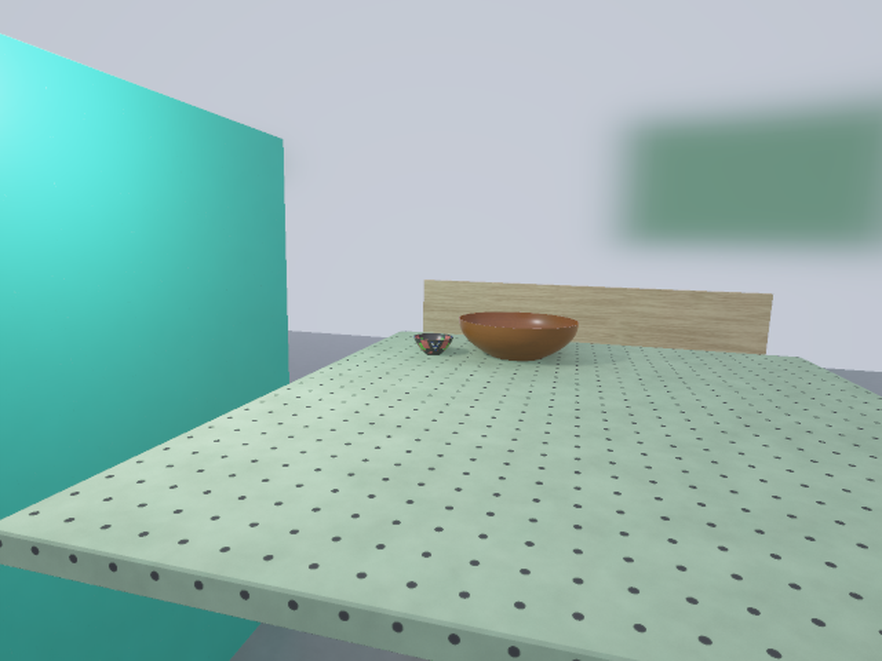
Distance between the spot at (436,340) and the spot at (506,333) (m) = 0.16 m
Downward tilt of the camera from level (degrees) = 9 deg
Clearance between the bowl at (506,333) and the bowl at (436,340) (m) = 0.02 m
